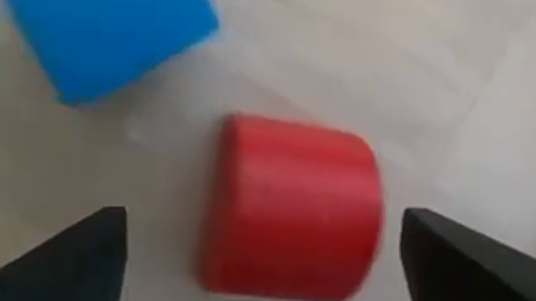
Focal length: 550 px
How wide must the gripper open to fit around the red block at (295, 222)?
Around 3.3 cm, I'd say.
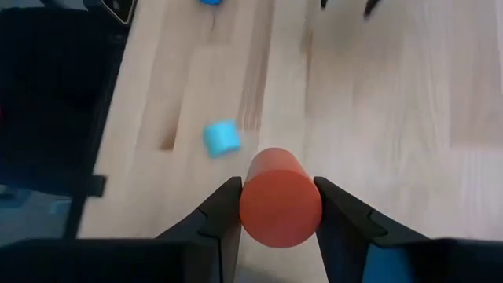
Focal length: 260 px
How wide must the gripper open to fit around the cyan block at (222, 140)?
Around 3.6 cm, I'd say.
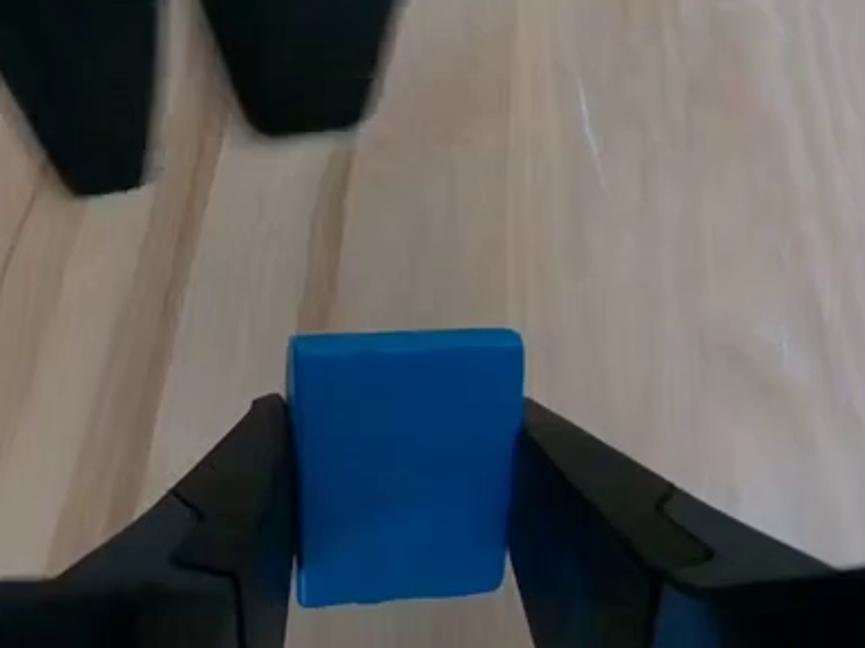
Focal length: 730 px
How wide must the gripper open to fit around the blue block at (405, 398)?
Around 2.7 cm, I'd say.
